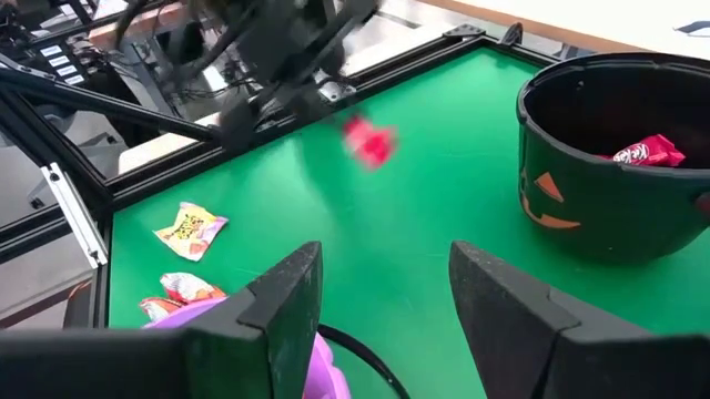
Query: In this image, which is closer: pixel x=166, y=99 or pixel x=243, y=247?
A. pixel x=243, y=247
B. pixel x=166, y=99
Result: A
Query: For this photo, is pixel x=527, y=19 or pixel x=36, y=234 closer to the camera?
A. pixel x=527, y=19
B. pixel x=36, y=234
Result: B
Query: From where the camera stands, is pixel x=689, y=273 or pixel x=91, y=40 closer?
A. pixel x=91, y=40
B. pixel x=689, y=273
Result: B
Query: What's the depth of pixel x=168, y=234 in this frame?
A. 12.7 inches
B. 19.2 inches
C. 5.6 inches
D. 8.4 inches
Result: B
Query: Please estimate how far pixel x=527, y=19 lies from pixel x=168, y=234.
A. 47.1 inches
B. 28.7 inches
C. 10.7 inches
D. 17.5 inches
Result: B
